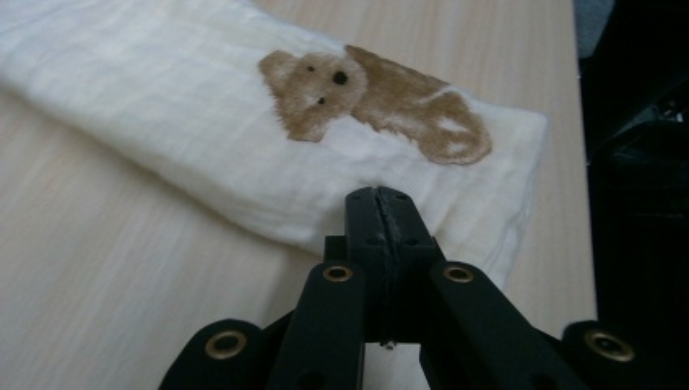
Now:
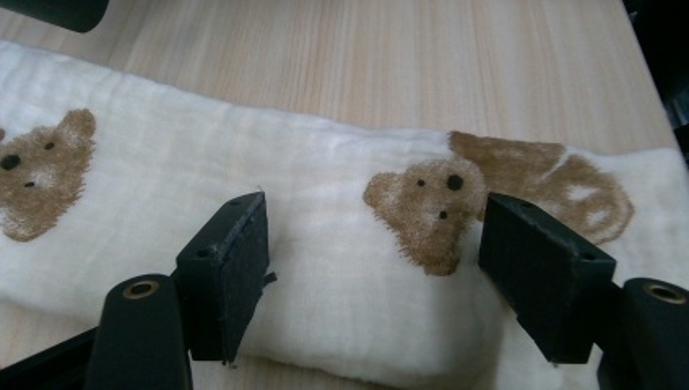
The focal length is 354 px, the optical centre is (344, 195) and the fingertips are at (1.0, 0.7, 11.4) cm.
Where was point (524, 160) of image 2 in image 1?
[406, 78]
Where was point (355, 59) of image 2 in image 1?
out of view
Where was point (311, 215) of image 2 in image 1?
[212, 60]
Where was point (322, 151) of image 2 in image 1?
[239, 17]
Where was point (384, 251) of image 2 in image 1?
[261, 107]
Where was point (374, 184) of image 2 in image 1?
[271, 57]
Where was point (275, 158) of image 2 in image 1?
[199, 9]
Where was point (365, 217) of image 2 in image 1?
[255, 78]
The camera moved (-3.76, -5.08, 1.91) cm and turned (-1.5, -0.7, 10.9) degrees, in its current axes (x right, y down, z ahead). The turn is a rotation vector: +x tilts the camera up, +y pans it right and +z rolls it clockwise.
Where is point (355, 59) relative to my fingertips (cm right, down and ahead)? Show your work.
Match in image 1: out of view, so can't triangulate
Depth by eye ≈ 14.7 cm
Right of the camera = (x - centre x) * depth / focal length = (355 - 344) * 14.7 / 354 = 0.5 cm
Down from the camera = (y - centre y) * depth / focal length = (59 - 195) * 14.7 / 354 = -5.6 cm
Offset = (right, down, depth) - fingertips = (0.5, -5.6, 14.7) - (1.0, 0.7, 11.4) = (-0.5, -6.3, 3.3) cm
Between the fingers? no
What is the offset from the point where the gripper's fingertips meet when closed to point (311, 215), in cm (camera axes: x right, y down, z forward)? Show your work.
Match in image 1: (212, 60)
Lens distortion: small
Corrected for the turn = (212, 60) rotated by (1.5, 0.7, -10.9) degrees = (192, 77)
Disparity in y = 77 - 215 = -138 px
Pixels from centre = 77 - 195 = -118 px
Depth = (focal length * move down - pixels from centre * move ahead) / disparity = (354 * (-5.08) - (-118) * 1.91) / (-138) = (-1798.32 - (-225.38)) / (-138) = -1572.94 / (-138) = 11.4 cm
Right of the camera = (x - centre x) * depth / focal length = (311 - 344) * 11.4 / 354 = -1.1 cm
Down from the camera = (y - centre y) * depth / focal length = (215 - 195) * 11.4 / 354 = 0.6 cm
Offset = (right, down, depth) - fingertips = (-1.1, 0.6, 11.4) - (1.0, 0.7, 11.4) = (-2.1, -0.1, 0.0) cm
Between the fingers? maybe
